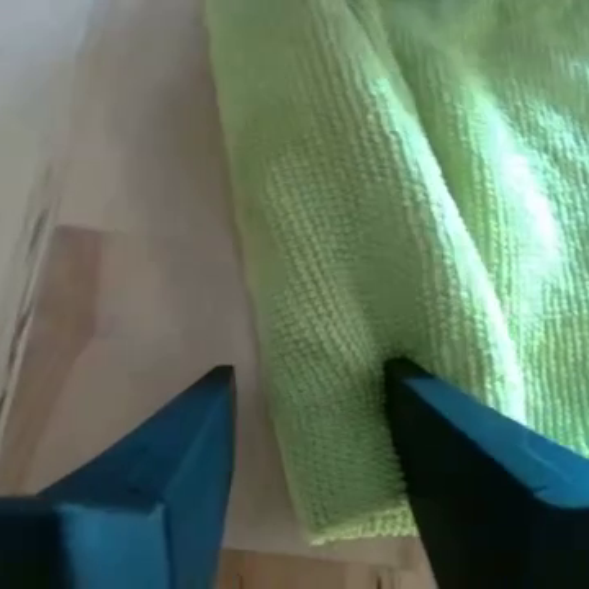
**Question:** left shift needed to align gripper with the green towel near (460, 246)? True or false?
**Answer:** False

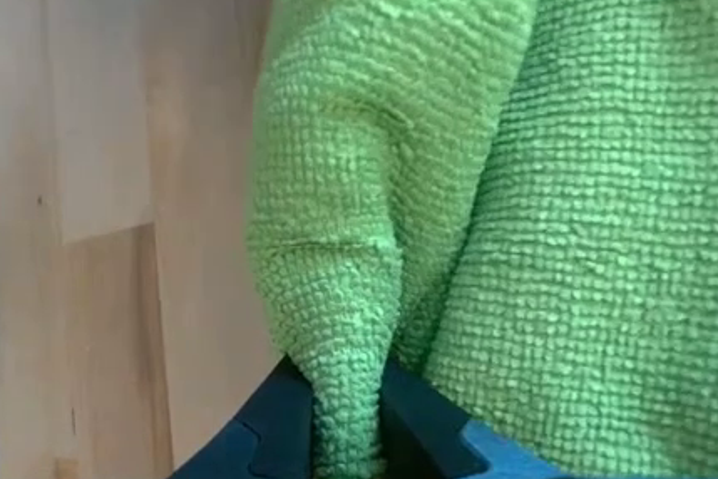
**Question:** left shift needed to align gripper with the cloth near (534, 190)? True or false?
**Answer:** False

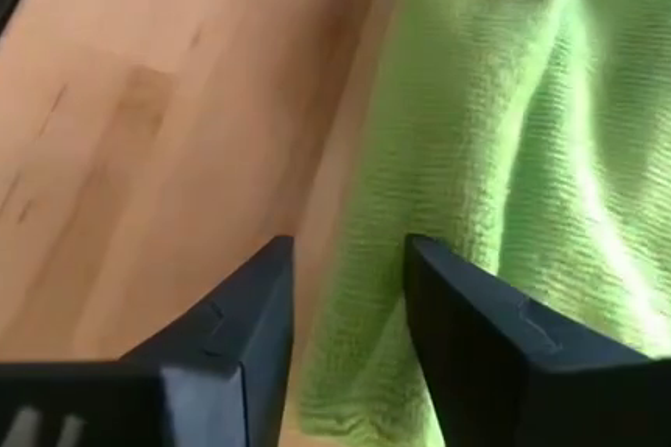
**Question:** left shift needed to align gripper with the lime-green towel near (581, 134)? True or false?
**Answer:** False

